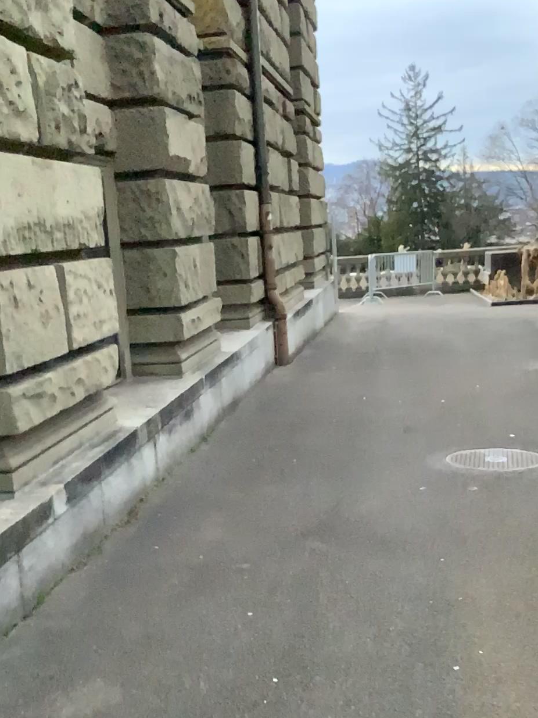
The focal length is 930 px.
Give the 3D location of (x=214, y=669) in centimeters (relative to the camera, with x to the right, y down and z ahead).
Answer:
(-20, 111, 326)

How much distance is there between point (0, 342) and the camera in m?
4.11

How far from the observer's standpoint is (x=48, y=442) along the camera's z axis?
4.73 metres

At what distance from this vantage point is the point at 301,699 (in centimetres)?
304

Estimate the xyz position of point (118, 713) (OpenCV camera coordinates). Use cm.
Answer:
(-49, 115, 295)

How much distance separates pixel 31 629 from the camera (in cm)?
360

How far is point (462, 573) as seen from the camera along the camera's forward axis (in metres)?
4.20

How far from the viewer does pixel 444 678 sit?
10.4ft

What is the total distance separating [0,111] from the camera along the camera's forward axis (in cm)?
420

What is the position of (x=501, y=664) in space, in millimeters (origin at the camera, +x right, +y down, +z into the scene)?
(820, 1079, 3260)

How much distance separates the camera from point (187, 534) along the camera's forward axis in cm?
481

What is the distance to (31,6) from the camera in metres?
4.56
